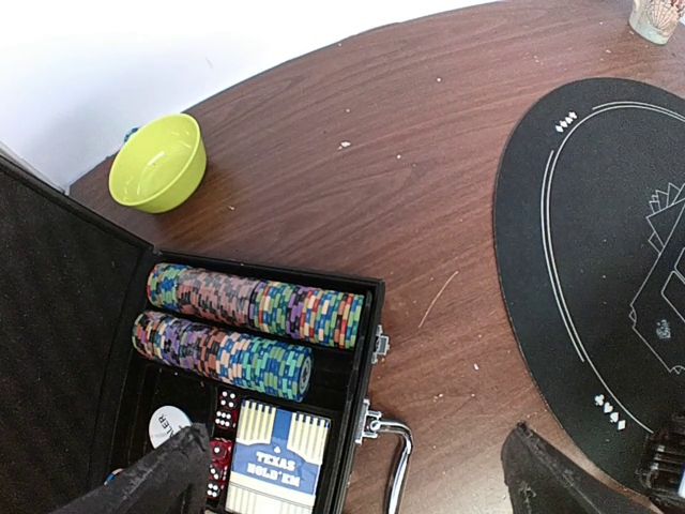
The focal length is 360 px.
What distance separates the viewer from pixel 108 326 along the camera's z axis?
25.8 centimetres

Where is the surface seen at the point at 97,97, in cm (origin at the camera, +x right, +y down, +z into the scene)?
(-32.1, -21.3, 34.0)

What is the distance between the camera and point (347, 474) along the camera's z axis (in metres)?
0.211

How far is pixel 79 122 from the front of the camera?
1.159 feet

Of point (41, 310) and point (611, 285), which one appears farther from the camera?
point (611, 285)

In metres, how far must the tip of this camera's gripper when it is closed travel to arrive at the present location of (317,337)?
0.151

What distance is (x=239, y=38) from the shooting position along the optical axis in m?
0.366

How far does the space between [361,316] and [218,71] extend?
36.9 cm

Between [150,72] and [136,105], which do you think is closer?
[150,72]

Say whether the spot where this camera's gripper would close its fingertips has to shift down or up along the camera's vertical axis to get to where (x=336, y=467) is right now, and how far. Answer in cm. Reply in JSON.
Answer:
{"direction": "down", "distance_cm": 7.7}

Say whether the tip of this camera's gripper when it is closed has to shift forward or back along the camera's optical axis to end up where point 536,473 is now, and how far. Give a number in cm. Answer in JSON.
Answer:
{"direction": "back", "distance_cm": 2.3}

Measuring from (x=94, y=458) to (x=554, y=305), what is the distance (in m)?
0.409

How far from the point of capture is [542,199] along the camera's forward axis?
291 mm

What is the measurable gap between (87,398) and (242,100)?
0.362m

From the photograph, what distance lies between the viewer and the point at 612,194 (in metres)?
0.282

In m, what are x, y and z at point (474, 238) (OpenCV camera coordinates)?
(0.102, -0.024, 0.290)

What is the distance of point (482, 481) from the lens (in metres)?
0.223

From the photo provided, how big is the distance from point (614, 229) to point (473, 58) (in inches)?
10.09

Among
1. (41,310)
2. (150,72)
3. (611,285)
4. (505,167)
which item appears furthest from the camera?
(150,72)

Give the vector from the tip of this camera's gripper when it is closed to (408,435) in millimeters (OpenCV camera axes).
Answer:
(38, 66, 140)

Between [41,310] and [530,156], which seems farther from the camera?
[530,156]

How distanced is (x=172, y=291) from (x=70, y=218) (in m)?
0.109

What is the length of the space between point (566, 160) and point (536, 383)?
0.216m

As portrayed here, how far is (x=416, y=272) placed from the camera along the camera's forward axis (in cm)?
28.7

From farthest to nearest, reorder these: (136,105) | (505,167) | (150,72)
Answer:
(136,105), (150,72), (505,167)

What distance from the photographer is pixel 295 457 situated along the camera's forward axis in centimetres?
22.3

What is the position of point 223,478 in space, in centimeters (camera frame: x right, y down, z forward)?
(-9.9, 16.1, 23.1)
